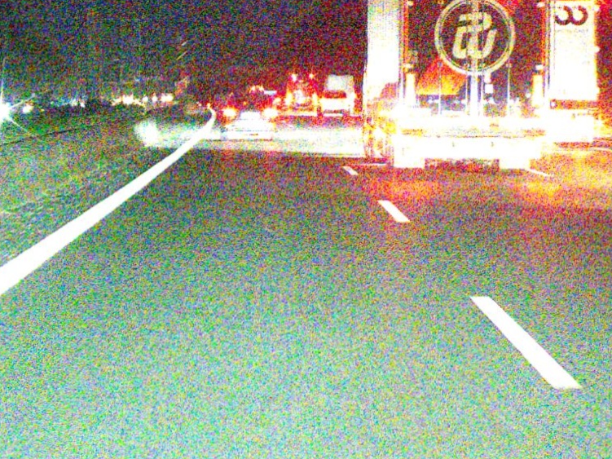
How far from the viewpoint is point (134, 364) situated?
15909mm

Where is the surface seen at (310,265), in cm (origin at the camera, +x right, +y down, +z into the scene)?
(4, 31, 2469)

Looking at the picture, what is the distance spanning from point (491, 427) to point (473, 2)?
33.2 meters

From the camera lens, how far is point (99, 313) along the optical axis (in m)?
19.4

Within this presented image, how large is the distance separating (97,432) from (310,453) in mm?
1223

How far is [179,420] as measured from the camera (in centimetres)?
1324

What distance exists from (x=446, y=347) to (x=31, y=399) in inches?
145

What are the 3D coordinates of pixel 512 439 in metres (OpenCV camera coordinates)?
(0.92, 0.93, 12.53)

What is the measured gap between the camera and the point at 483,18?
4577 centimetres

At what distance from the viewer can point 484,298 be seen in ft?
68.5

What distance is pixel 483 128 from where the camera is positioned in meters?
45.9

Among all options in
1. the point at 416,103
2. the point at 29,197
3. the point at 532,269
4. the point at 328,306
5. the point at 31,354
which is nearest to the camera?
the point at 31,354

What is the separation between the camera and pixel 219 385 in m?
14.8

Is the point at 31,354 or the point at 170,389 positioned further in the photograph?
the point at 31,354

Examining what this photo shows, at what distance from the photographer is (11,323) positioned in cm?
1859

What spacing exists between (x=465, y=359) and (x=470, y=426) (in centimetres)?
309

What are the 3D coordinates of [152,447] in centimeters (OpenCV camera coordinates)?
(-68, 95, 1236)

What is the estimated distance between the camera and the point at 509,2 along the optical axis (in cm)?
4577

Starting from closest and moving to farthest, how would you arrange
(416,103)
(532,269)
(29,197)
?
(532,269)
(29,197)
(416,103)

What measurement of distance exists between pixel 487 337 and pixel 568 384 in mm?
2807

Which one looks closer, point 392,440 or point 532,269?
point 392,440

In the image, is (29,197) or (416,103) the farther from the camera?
(416,103)

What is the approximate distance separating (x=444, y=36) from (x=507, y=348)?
2922 cm
